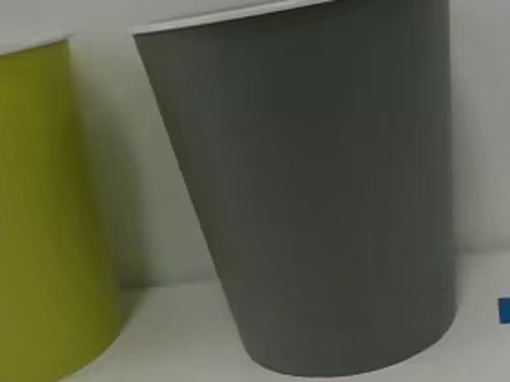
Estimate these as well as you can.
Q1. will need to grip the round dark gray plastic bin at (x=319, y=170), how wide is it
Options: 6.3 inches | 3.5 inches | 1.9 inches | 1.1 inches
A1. 6.3 inches

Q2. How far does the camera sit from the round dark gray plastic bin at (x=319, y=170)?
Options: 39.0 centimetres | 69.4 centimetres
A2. 39.0 centimetres

